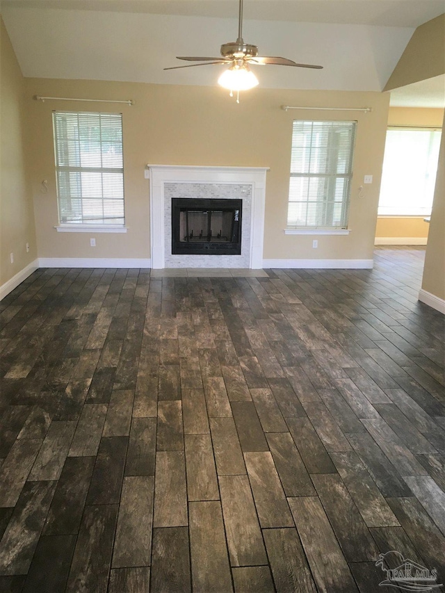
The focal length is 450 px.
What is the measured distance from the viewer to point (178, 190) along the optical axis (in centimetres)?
638

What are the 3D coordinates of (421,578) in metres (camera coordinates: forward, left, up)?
(1.64, -0.74, -1.04)

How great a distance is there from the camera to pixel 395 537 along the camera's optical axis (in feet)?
5.98

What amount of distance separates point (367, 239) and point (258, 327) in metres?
3.45

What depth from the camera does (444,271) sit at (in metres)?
4.84

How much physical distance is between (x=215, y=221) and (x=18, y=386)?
4.25 meters

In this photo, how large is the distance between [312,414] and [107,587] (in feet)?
5.08

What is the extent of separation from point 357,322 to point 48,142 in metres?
4.69

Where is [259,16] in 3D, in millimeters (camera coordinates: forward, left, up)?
(5027, -412, 3163)

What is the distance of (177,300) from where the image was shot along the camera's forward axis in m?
5.05

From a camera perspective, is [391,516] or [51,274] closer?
[391,516]

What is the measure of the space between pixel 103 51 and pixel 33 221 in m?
2.41

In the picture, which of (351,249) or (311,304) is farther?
(351,249)

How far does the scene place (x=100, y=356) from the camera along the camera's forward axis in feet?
11.5

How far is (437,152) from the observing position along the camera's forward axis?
29.1 feet

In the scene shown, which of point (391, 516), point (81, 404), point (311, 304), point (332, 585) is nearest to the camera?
point (332, 585)

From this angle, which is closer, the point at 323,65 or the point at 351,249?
the point at 323,65

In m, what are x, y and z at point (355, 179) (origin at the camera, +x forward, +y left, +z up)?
(6.60, -1.97, 1.73)

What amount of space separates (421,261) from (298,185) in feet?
8.80

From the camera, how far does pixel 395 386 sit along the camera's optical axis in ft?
10.3

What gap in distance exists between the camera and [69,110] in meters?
6.00

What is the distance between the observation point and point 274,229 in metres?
6.70

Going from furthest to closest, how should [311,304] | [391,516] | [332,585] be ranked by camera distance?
[311,304] > [391,516] > [332,585]
